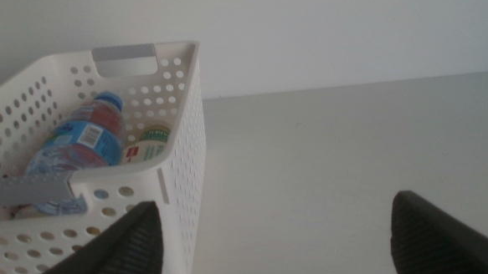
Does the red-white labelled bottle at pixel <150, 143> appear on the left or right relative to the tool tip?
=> Left.
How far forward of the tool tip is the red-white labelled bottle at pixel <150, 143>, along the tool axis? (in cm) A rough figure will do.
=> 30 cm.
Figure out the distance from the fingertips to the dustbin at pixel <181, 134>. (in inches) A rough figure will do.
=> 7 in.
